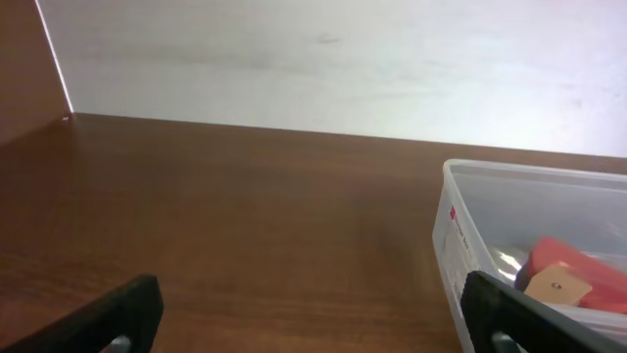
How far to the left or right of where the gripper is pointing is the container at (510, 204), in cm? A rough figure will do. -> right 21 cm
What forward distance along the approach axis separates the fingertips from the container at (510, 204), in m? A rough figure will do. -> 0.23 m
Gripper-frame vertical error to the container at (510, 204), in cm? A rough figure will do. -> down 11 cm
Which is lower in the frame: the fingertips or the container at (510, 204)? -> the fingertips
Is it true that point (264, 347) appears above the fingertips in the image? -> no
